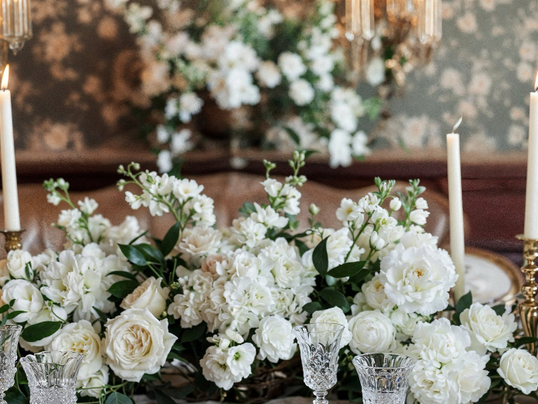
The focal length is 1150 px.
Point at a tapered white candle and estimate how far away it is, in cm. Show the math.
Location: (455, 207)
Opposite edges: (456, 122), (459, 297)
Apparent size = √((459 - 456)² + (297 - 122)²) = 175 px
Actual size ≈ 29.3 cm
Distance from the camera = focal length × actual size / apparent size = 1150 × 29.3 / 175 = 192.5 cm
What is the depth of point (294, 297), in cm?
186.2
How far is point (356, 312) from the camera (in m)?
1.864
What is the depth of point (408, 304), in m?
1.792
